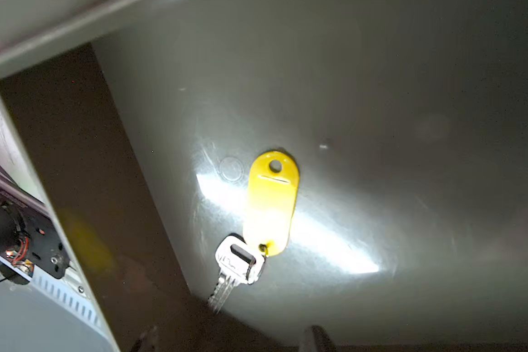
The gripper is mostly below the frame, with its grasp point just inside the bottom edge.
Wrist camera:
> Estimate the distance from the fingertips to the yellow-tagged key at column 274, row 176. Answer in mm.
About 66 millimeters.
